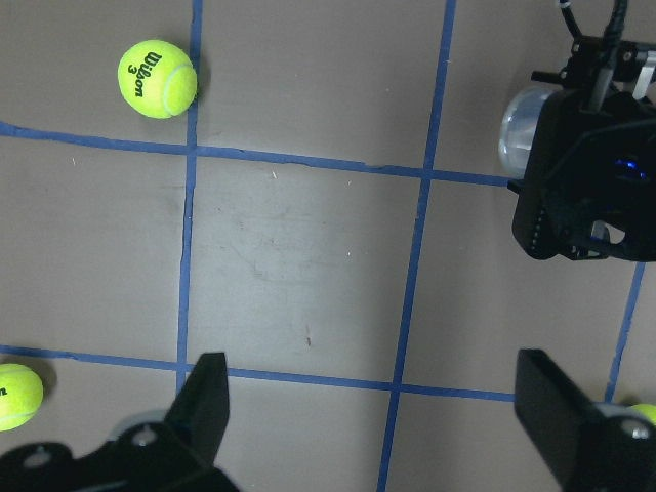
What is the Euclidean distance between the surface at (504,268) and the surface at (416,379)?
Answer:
156mm.
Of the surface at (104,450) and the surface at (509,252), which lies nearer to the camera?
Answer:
The surface at (104,450).
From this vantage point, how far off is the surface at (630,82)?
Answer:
295mm.
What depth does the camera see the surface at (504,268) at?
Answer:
506mm.
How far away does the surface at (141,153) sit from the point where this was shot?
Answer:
481mm.
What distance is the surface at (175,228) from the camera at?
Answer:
497mm.
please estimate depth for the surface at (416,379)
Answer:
532mm.
